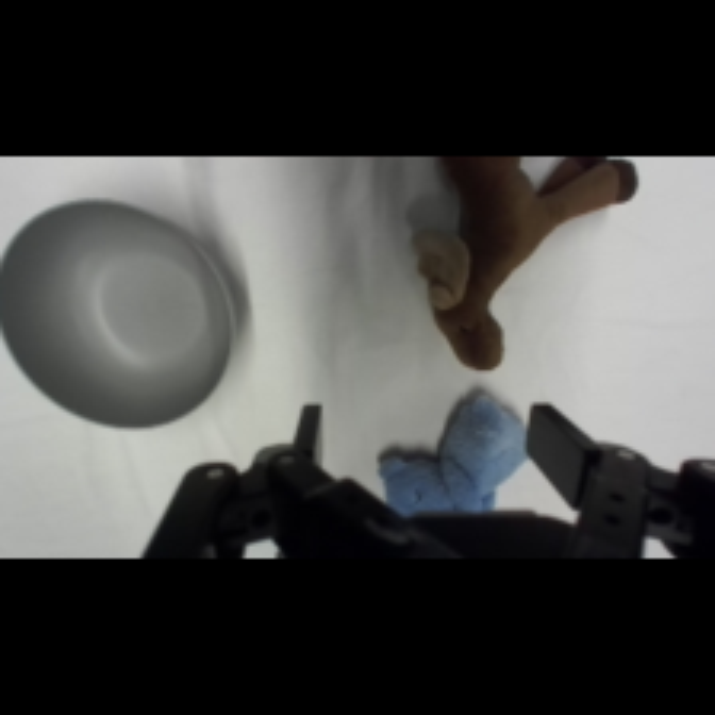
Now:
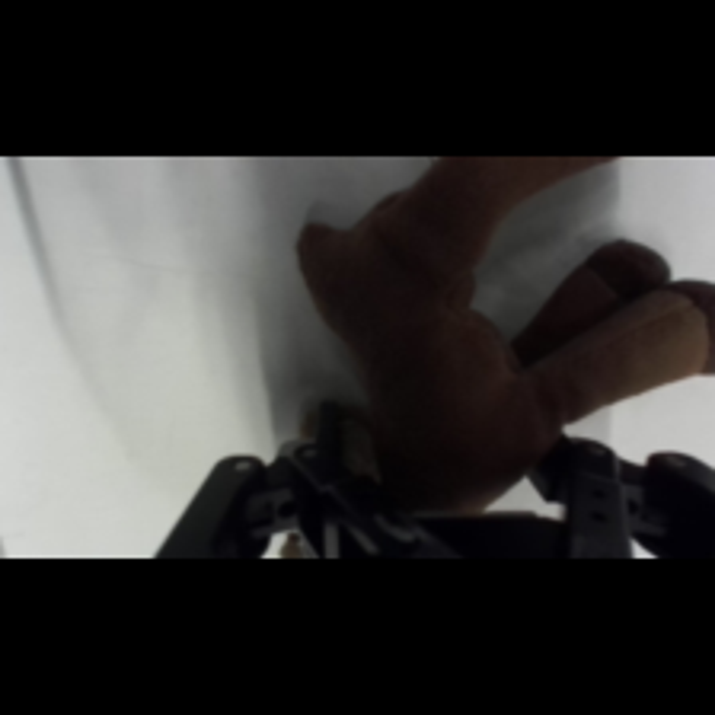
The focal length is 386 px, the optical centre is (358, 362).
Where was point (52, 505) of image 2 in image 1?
[282, 287]
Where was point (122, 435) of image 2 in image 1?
[323, 248]
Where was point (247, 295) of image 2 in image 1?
[393, 173]
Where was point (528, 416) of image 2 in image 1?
[527, 216]
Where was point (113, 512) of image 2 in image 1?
[312, 291]
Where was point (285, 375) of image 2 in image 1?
[407, 216]
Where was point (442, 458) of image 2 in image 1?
[491, 232]
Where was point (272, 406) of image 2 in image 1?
[399, 234]
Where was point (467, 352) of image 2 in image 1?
[504, 187]
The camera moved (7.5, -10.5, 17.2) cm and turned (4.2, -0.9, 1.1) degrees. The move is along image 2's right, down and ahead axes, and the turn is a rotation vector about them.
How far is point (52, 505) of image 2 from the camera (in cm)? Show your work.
Same point in image 1: (282, 287)
Lens distortion: small
Corrected for the turn = (282, 287) rotated by (-4.2, 0.9, -1.1) degrees = (288, 318)
Disparity in x = 288 - 52 = 236 px
Pixels from centre = 288 - 358 = -70 px
Depth = (focal length × move right - pixels from centre × move ahead) / disparity = (386 × 7.5 - (-70) × 17.2) / 236 = (2895 - (-1204)) / 236 = 4099 / 236 = 17.4 cm
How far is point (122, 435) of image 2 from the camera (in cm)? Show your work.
Same point in image 1: (323, 248)
Lens distortion: small
Corrected for the turn = (323, 248) rotated by (-4.2, 0.9, -1.1) degrees = (328, 279)
Disparity in x = 328 - 122 = 206 px
Pixels from centre = 328 - 358 = -30 px
Depth = (focal length × move right - pixels from centre × move ahead) / disparity = (386 × 7.5 - (-30) × 17.2) / 206 = (2895 - (-516)) / 206 = 3411 / 206 = 16.6 cm
